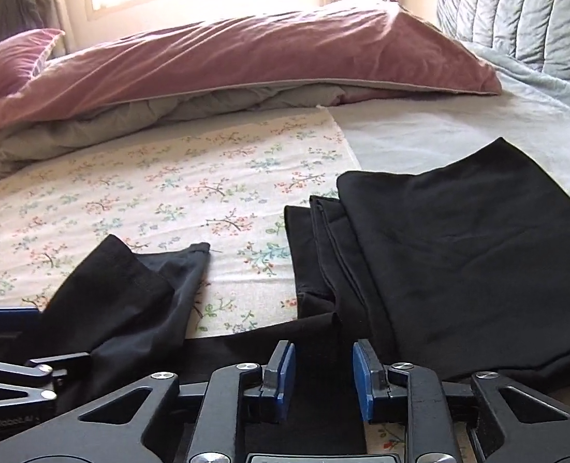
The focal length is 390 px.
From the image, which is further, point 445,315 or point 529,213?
point 529,213

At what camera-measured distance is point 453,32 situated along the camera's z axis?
1.183 metres

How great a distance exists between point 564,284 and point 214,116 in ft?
2.199

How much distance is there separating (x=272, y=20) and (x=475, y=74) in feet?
1.426

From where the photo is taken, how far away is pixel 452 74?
0.691 metres

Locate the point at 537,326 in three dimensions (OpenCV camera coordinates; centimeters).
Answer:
(15.0, 5.5, 18.9)

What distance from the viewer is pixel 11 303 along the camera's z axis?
0.311 metres

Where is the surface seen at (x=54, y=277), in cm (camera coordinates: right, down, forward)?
(-23.6, 4.2, 34.0)

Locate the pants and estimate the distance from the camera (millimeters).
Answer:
(479, 261), 258 millimeters

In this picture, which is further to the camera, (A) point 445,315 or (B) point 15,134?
(B) point 15,134

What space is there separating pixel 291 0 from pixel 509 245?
7.601 ft

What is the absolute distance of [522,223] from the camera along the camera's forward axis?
0.292 metres

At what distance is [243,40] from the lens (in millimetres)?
672

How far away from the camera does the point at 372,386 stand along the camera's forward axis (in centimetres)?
8.8

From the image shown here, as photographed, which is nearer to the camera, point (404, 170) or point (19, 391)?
point (19, 391)

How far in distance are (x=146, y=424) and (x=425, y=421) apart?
0.054 meters

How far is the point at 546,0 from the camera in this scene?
2.117 ft

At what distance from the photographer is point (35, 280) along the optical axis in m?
0.339
